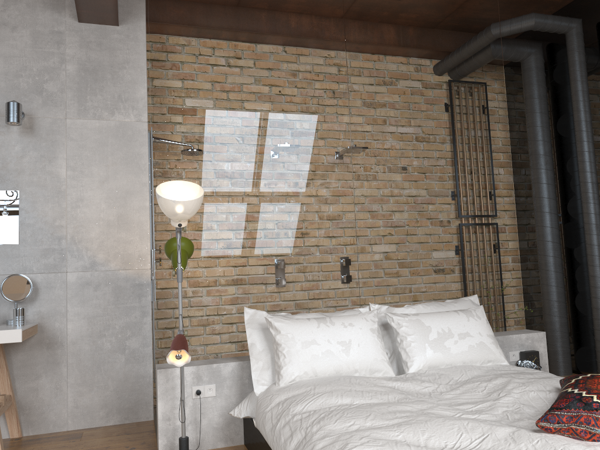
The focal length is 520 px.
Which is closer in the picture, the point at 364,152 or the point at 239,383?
the point at 239,383

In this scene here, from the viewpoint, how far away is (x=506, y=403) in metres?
2.37

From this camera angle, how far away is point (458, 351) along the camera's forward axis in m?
3.17

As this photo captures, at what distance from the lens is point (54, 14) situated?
3873 mm

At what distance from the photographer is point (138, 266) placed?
3875 millimetres

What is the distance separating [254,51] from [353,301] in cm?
189

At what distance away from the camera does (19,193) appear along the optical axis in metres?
3.68

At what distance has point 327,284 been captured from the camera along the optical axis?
11.9 feet

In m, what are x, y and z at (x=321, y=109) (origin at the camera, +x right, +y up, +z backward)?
(0.15, 0.84, -3.76)

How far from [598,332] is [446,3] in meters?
2.94

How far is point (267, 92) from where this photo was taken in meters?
3.65

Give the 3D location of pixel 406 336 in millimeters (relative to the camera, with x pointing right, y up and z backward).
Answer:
(653, -682, -3175)

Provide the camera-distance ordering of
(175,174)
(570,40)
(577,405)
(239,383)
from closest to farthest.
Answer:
(577,405) < (239,383) < (175,174) < (570,40)

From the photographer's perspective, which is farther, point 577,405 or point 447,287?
point 447,287

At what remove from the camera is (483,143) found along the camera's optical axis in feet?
13.7

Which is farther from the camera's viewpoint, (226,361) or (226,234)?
(226,234)

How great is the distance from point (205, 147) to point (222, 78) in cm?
50

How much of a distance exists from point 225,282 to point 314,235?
0.70 meters

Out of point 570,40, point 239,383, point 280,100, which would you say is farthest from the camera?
point 570,40

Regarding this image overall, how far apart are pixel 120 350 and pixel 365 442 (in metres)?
2.43

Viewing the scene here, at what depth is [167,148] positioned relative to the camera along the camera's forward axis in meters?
3.40

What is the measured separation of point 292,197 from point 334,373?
1268 millimetres

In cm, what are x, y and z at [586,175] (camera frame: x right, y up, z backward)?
(239, 41, -432)
